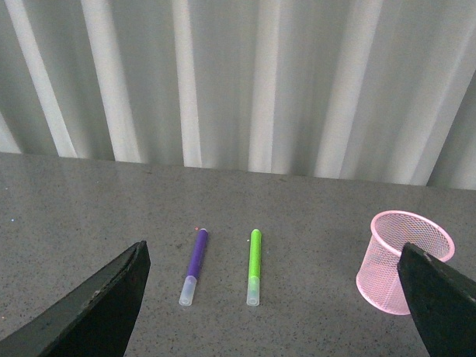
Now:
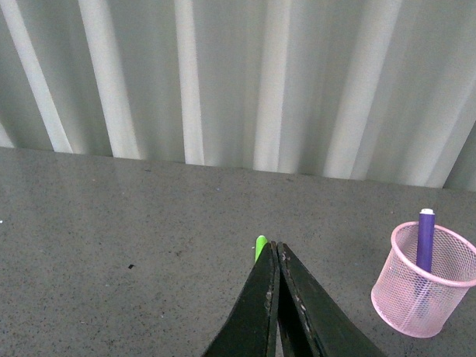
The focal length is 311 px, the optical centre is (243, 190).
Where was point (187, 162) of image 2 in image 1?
[186, 165]
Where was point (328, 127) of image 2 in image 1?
[318, 130]
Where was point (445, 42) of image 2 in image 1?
[421, 50]
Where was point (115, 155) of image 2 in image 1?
[117, 159]
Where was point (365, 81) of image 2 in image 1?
[349, 86]
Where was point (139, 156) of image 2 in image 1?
[140, 160]
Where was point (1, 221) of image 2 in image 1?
[12, 220]
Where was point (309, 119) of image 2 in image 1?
[299, 122]
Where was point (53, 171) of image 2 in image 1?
[59, 175]
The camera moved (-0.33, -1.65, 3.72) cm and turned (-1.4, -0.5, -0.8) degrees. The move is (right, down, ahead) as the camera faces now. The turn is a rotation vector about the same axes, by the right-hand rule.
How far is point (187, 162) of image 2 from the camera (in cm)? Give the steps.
Match in image 1: (186, 165)
Lens distortion: small
With the camera's turn undone = (186, 165) rotated by (1.4, 0.5, 0.8) degrees = (189, 157)
Parallax in y = 157 − 162 = -5 px, too small to triangulate
Estimated depth ≈ 66.2 cm
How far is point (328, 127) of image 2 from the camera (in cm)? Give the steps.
Match in image 1: (318, 130)
Lens distortion: small
With the camera's turn undone = (318, 130) rotated by (1.4, 0.5, 0.8) degrees = (322, 123)
Parallax in x = 322 − 328 = -6 px, too small to triangulate
Estimated depth ≈ 60.5 cm
